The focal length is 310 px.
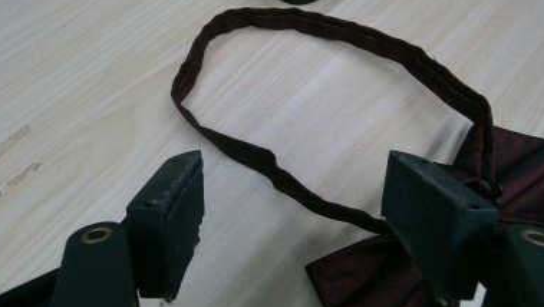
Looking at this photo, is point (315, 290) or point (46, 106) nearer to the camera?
point (315, 290)

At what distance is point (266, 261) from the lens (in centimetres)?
13.6

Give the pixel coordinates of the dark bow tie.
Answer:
(385, 283)

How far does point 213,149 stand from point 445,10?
0.536ft

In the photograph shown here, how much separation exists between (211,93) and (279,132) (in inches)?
1.80

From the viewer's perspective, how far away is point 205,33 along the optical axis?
184 millimetres

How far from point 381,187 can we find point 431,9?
0.401 feet

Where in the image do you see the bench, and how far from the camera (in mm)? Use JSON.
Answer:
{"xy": [71, 75], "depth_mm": 188}

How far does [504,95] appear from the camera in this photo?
6.42 inches

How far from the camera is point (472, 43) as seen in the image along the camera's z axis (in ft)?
0.585

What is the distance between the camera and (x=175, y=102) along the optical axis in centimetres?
16.7

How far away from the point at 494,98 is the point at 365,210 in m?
0.094

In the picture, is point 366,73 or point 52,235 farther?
point 366,73

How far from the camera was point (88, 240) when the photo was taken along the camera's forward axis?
66 mm

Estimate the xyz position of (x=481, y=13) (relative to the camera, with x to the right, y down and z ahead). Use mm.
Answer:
(126, -84, 187)

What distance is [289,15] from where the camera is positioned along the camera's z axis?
0.187 meters

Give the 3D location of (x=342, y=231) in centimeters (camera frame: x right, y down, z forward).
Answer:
(3.1, 3.5, 14.0)

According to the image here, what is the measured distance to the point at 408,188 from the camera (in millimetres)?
87
